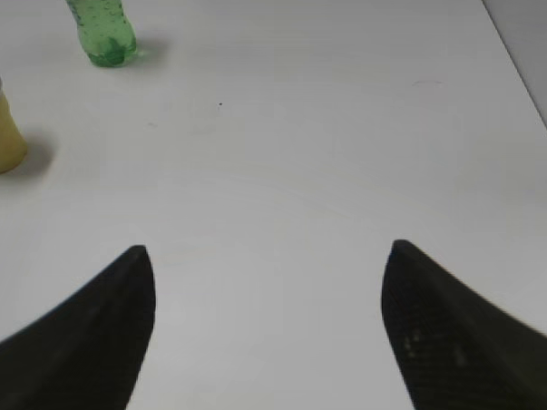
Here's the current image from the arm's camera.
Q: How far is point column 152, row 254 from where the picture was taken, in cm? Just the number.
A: 37.6
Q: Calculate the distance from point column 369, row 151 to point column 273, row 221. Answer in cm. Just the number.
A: 12.3
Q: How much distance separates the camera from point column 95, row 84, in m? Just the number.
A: 0.490
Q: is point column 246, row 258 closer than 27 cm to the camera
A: Nope
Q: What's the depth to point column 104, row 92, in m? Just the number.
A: 0.484
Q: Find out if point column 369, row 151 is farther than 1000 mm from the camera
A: Nope
